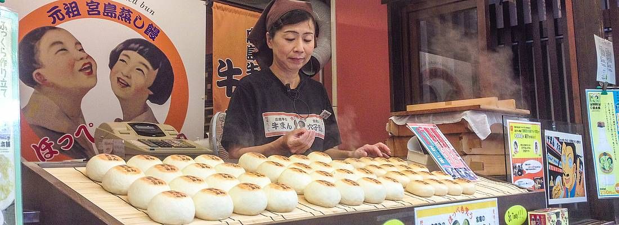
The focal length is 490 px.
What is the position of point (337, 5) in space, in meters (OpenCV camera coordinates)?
(0.22, -0.83, 3.83)

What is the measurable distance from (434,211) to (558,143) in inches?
45.2

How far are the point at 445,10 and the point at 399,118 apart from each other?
66.6 inches

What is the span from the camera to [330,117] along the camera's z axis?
2.70m

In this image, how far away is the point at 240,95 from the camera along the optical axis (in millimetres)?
2467

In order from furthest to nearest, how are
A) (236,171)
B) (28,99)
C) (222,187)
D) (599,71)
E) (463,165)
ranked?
(28,99)
(599,71)
(463,165)
(236,171)
(222,187)

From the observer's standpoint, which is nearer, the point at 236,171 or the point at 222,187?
the point at 222,187

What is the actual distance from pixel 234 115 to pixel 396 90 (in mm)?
2212

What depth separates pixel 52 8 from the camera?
11.6 feet

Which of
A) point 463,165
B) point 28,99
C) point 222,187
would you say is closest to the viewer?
point 222,187

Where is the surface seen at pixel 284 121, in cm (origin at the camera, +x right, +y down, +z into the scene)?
(-13, 4, 248)

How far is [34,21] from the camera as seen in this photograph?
3.47 metres

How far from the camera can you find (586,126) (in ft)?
7.40

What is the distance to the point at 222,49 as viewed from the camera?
432 centimetres

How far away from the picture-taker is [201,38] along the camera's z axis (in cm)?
439

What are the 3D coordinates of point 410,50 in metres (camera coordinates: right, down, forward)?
(0.89, -0.54, 4.32)

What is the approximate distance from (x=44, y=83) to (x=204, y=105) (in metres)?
1.28

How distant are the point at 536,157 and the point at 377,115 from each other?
6.22 feet

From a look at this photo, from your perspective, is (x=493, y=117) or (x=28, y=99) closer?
(x=493, y=117)

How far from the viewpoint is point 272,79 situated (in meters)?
2.57

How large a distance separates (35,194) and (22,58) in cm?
281

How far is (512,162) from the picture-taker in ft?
6.11

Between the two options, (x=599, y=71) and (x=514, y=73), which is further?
(x=514, y=73)
